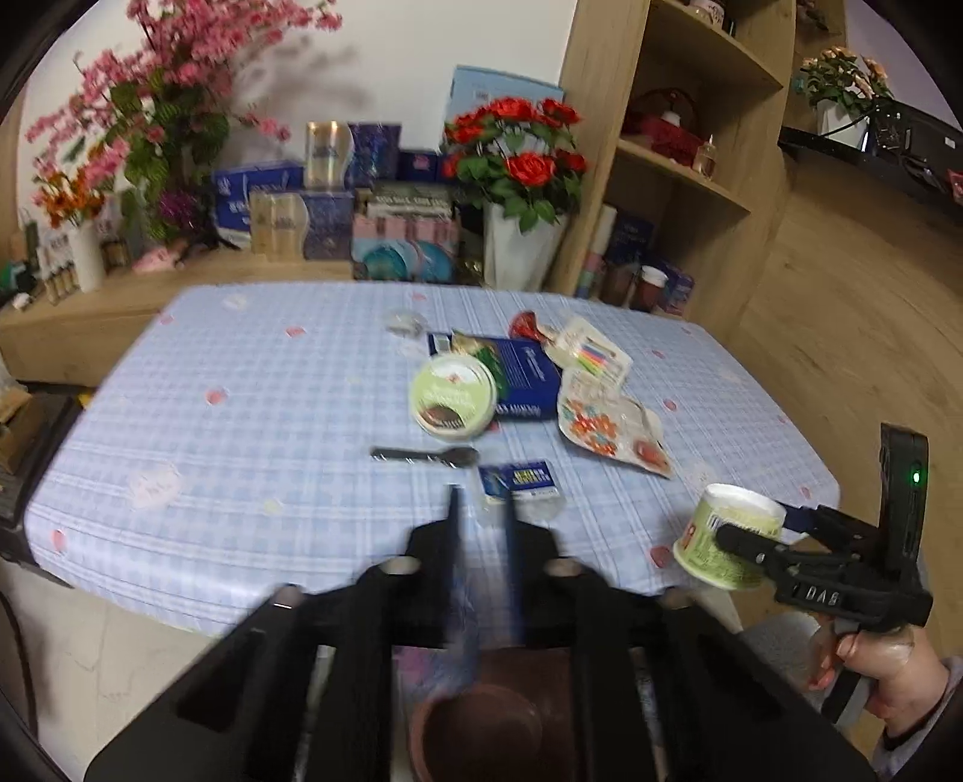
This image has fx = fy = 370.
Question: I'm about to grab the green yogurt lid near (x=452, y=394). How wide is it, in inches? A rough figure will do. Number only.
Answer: 3

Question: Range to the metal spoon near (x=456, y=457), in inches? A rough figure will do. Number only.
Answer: 14

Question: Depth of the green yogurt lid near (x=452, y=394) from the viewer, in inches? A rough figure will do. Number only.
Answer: 14

